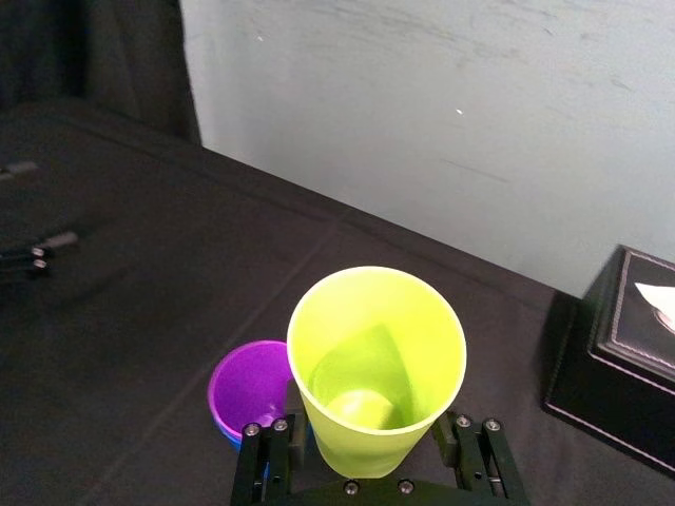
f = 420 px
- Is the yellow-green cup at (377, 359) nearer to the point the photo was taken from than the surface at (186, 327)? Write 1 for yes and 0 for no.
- 1
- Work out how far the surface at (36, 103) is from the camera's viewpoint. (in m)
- About 0.692 metres
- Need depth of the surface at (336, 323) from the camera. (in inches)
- About 6.7 inches
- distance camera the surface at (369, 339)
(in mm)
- About 178 millimetres
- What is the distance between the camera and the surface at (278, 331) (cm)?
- About 38.9 centimetres
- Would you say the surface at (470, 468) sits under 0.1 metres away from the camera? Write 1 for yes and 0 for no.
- 0
